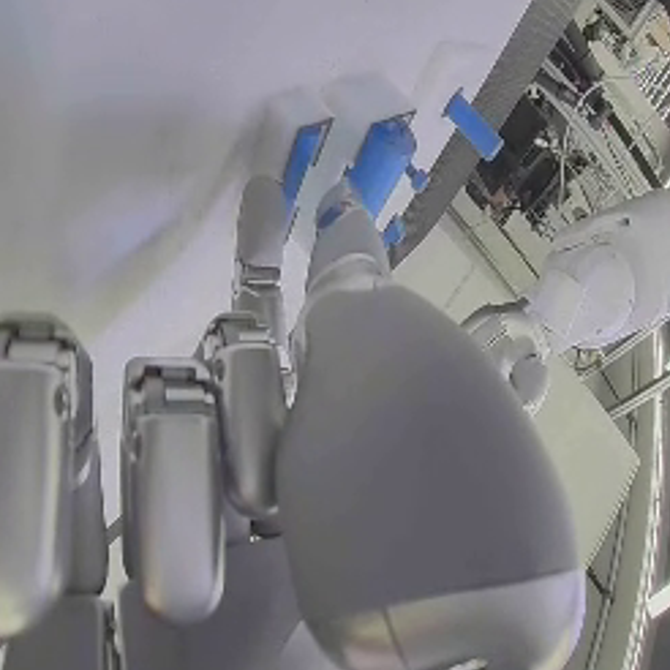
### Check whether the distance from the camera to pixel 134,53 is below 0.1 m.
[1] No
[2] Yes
2

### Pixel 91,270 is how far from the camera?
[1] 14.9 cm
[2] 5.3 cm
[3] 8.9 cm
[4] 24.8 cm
3

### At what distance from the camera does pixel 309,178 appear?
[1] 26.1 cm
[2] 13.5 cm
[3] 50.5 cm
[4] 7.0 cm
2

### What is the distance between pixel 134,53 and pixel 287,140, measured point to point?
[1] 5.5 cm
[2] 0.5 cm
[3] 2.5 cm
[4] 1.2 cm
1

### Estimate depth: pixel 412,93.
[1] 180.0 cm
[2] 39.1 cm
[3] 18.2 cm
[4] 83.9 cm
3

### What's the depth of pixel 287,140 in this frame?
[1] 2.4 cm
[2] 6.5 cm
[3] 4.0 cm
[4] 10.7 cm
4

